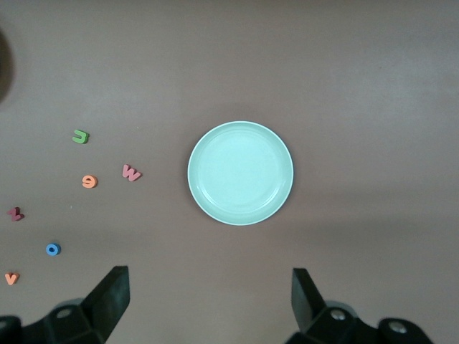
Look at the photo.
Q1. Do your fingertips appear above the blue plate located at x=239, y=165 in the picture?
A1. no

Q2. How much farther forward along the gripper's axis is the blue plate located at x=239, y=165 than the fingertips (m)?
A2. 0.383 m

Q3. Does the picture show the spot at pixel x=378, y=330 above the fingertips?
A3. no

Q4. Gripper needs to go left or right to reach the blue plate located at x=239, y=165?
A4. right

